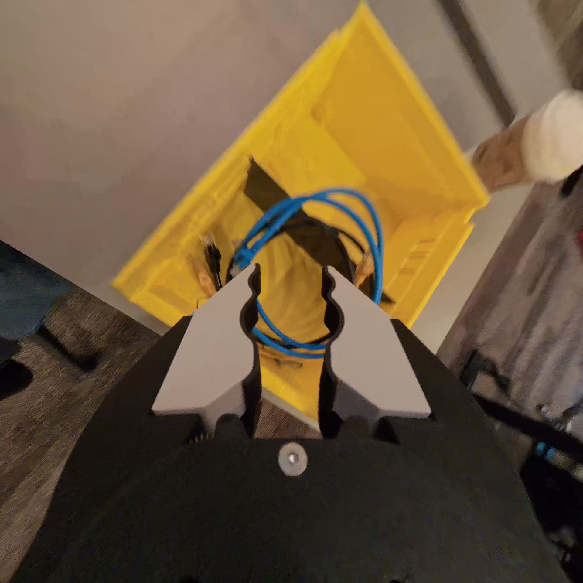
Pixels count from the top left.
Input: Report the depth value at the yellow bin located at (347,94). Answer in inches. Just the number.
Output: 9.8
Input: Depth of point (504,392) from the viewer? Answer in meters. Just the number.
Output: 1.584
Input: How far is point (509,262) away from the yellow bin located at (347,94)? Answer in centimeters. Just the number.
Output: 183.6
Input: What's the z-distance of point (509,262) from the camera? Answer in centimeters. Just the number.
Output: 153.6
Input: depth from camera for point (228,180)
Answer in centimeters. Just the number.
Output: 19.3
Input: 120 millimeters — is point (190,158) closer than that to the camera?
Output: Nope.
